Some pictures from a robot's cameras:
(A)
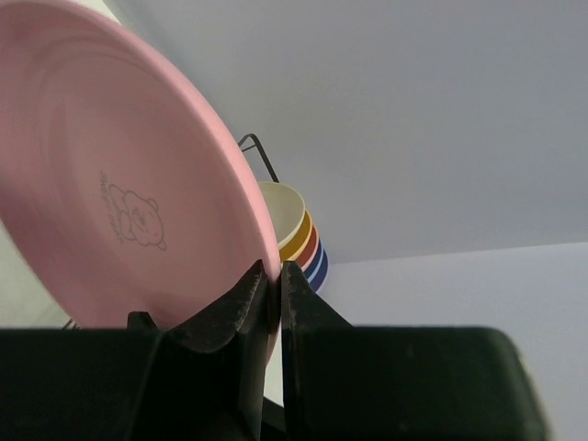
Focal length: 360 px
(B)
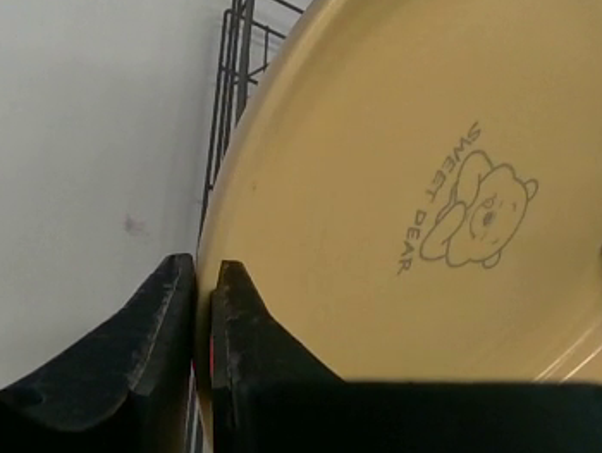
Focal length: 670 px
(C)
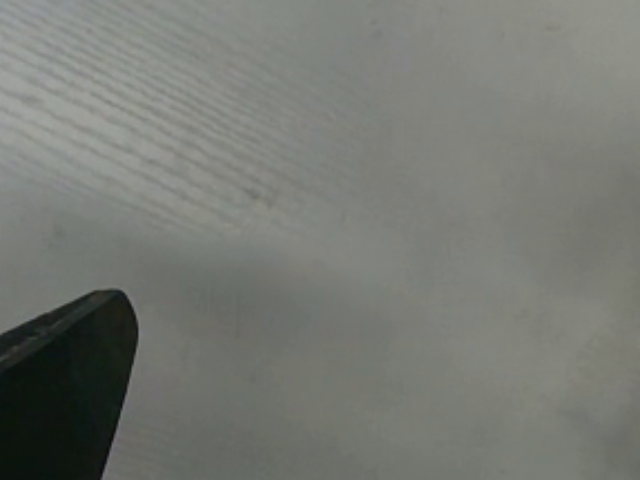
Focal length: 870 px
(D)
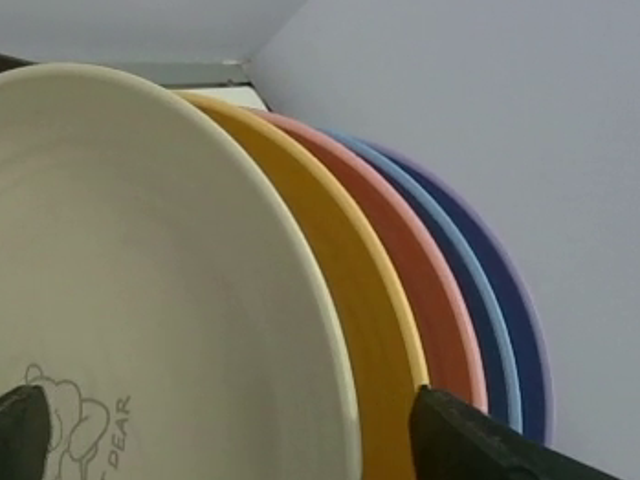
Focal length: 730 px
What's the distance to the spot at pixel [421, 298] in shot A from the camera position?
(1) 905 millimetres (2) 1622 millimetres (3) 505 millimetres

1

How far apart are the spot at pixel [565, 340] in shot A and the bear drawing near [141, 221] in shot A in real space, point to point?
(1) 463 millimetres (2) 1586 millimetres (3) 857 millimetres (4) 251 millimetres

3

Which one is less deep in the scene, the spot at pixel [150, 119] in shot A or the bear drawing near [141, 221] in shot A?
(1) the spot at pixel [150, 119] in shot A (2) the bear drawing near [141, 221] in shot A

1

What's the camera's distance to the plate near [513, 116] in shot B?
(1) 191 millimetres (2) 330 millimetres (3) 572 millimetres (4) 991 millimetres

1

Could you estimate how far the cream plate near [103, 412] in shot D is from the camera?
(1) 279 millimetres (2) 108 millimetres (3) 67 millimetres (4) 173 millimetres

4

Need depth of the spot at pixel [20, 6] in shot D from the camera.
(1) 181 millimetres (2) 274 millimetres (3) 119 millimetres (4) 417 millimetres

4

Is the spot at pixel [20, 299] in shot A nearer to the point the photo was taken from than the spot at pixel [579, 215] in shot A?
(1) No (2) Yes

2

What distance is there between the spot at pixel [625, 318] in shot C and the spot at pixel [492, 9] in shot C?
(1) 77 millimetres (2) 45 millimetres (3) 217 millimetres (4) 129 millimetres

4

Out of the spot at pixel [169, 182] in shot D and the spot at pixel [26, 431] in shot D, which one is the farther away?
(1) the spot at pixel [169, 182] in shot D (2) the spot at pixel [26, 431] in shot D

1

